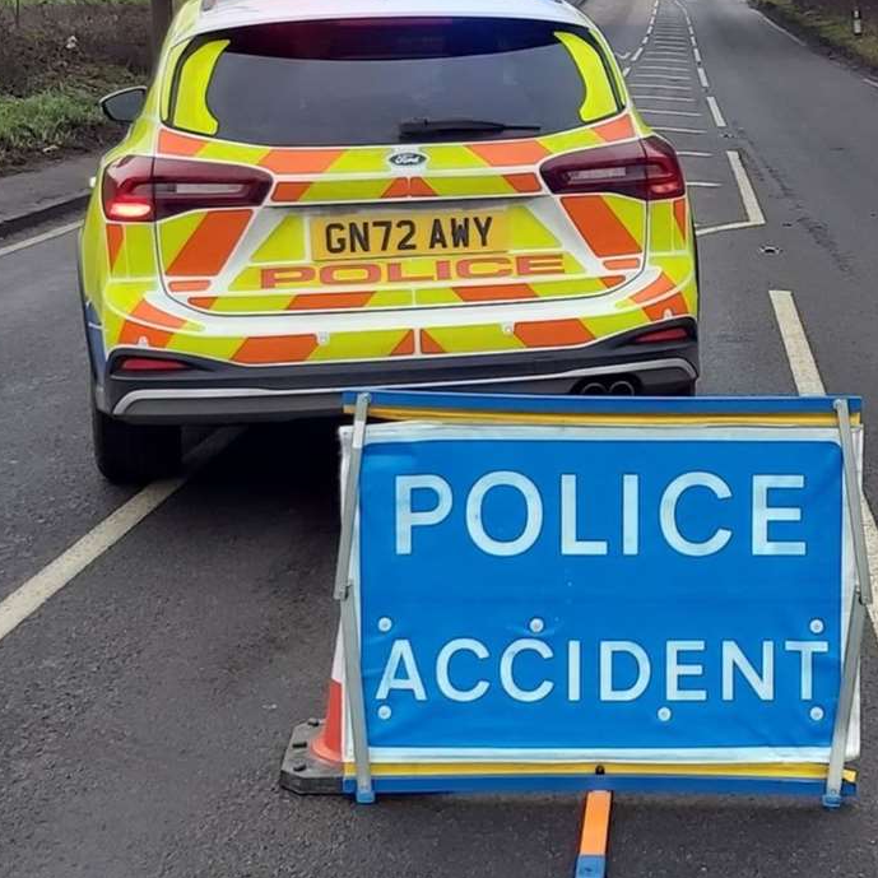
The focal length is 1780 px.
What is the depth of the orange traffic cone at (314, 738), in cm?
411.3
